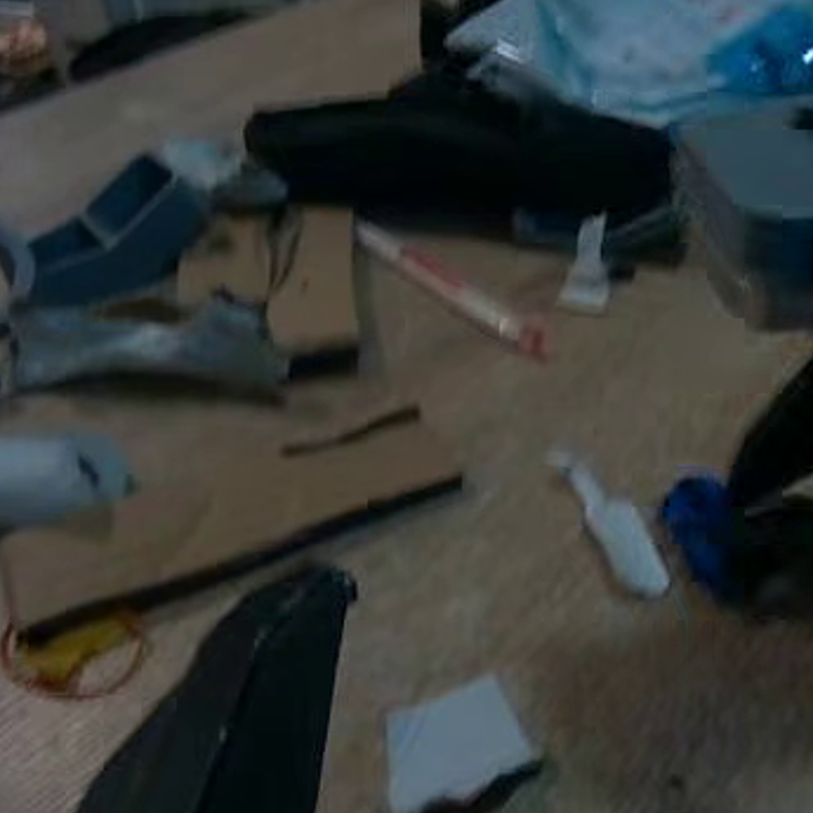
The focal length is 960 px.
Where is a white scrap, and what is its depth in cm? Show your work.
Location: (453, 745)
Edge pixels: (385, 782), (523, 729)
Apparent span = √((523 - 385)² + (782 - 729)²) = 148 px
True span ≈ 3.8 cm
Distance = focal length × true span / apparent span = 960 × 3.8 / 148 = 24.6 cm
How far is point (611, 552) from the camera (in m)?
0.295
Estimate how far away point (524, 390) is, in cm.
36.4
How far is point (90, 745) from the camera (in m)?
0.263
